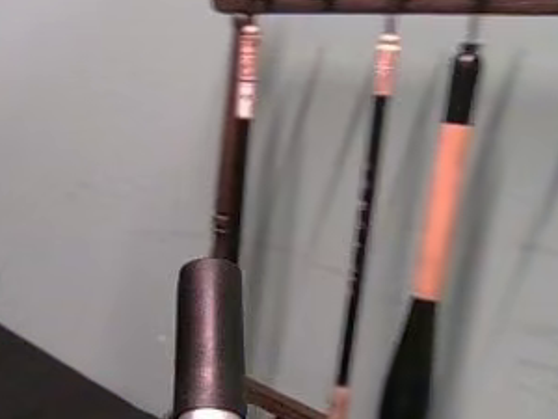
How far off is the barrel near 211,365 from whoever took this picture? Report lengths in cm.

approx. 16.2 cm

Give me the range from the camera to the point at 26,278. Report lengths in cm.

approx. 74.9 cm

Give the depth of the point at 207,280 relative to the camera. Report lengths in cm.

approx. 17.4 cm

Would you say the point at 36,51 lies more than 150 cm from where the camera is?

no

Could you check if the point at 300,220 is closer to the camera than 29 cm?

no

whats closer to the camera the point at 95,161 or the point at 398,377

the point at 398,377

Q: distance between the barrel near 211,365 and the point at 491,12? Report lengths in cm.

approx. 23.7 cm

